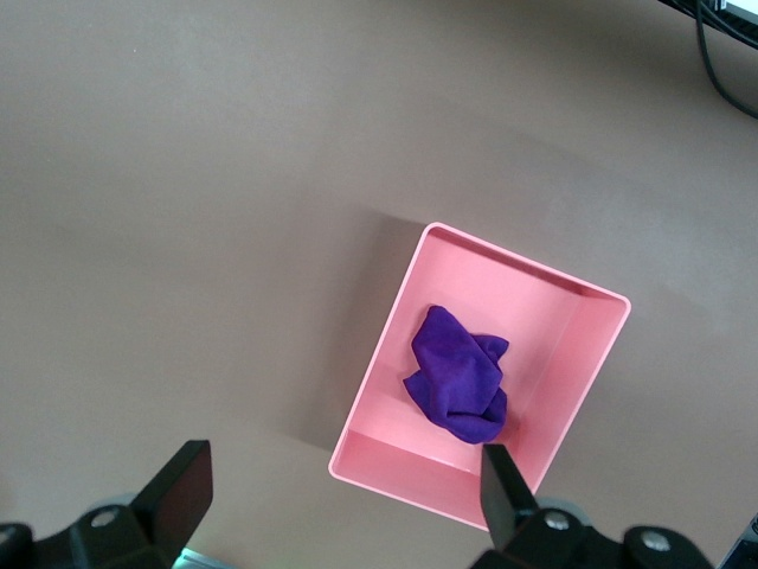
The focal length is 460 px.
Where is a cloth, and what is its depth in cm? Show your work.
Position in the image: (456, 390)
Endpoints: (415, 354), (506, 401)
Span in the image = sqrt((506 - 415)^2 + (401 - 354)^2) = 102 px
Real span ≈ 14.0 cm
Distance = focal length * real span / span in the image = 460 * 14.0 / 102 = 63.1 cm
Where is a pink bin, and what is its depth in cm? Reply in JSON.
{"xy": [561, 323], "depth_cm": 59.8}
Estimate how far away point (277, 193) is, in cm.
57.2
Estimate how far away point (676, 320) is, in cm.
59.6
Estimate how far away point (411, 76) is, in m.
0.542
